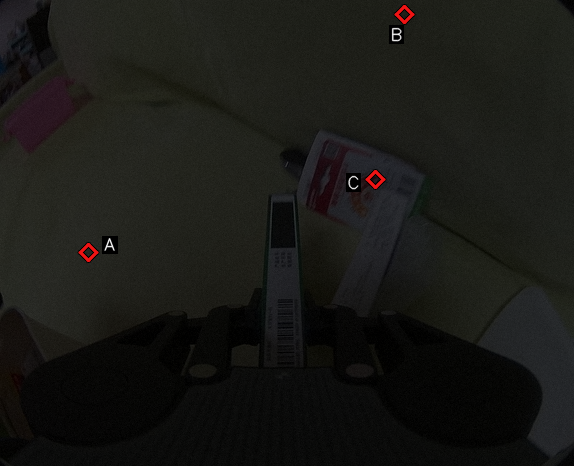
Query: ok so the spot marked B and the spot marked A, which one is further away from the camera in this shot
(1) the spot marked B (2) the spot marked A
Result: 2
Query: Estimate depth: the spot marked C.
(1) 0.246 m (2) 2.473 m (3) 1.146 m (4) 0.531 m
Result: 1
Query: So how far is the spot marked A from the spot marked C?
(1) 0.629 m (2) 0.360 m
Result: 2
